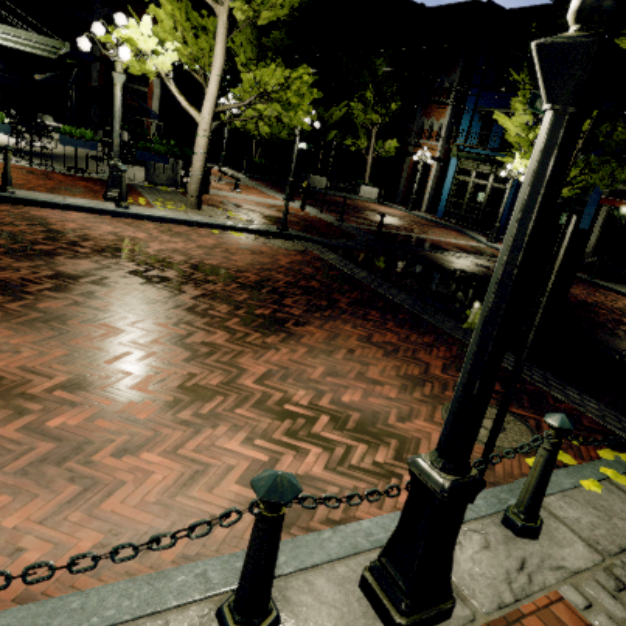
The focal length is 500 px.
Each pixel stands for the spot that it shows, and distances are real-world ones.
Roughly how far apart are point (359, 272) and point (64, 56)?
2514 centimetres

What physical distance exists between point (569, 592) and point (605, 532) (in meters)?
0.86

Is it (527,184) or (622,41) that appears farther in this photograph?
(622,41)

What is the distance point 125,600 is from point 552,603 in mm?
2304

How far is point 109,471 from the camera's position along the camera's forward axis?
337 cm

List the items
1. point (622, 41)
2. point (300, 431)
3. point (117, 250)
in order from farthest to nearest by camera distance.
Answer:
point (117, 250) → point (622, 41) → point (300, 431)

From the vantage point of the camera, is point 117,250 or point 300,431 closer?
point 300,431

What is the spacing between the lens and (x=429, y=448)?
4.30m

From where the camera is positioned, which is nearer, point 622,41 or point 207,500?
point 207,500

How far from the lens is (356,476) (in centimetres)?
373

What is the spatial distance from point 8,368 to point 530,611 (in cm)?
434

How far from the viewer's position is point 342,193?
31.4 m

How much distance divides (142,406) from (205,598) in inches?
84.0

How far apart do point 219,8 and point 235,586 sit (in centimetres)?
1215

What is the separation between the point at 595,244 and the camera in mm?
21796

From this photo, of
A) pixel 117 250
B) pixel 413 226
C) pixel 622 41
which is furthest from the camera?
pixel 413 226

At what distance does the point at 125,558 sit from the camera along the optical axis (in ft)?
5.97

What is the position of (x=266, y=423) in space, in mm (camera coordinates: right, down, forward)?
(-376, 963, 4269)

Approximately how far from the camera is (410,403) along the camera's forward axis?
5.13 meters

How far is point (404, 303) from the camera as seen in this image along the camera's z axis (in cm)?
908

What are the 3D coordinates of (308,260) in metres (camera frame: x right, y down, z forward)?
(-0.03, -1.10, 11.07)

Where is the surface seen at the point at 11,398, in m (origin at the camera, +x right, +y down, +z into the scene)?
(-2.25, 0.67, 4.03)

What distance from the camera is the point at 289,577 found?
2542 millimetres
